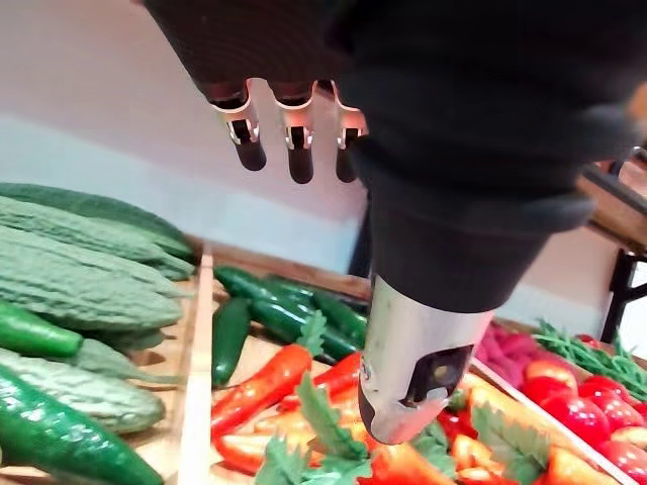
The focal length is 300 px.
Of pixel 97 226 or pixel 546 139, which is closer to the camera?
pixel 546 139

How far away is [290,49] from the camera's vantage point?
2.61 inches

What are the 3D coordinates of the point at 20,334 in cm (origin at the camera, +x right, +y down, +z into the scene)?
(-16.5, 4.4, 16.0)

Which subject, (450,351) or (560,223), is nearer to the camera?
(560,223)

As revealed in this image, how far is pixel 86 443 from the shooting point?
0.424 feet

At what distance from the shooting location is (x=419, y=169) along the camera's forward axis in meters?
0.06

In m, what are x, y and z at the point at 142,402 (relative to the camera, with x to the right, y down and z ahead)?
(-0.106, 0.084, 0.171)

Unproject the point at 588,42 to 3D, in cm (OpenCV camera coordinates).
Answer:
(3.3, -2.7, 3.9)

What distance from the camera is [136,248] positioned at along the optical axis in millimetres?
295

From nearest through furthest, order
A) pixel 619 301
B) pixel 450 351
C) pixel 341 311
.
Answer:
pixel 450 351 → pixel 341 311 → pixel 619 301

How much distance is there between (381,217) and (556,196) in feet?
0.10

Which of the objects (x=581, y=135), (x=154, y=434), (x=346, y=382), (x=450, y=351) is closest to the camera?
(x=581, y=135)

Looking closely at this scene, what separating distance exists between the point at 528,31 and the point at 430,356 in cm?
6.7

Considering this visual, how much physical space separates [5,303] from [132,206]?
0.673 ft

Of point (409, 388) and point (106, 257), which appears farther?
point (106, 257)

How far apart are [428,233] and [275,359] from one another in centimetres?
23.5

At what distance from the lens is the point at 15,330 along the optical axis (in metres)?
0.16

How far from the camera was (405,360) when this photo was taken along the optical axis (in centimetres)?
8.0

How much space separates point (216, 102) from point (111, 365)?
6.55 inches

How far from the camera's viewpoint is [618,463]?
10.38 inches

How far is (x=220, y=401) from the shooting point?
215 millimetres

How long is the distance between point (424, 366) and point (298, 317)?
10.48 inches

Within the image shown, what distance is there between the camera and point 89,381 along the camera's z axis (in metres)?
0.16
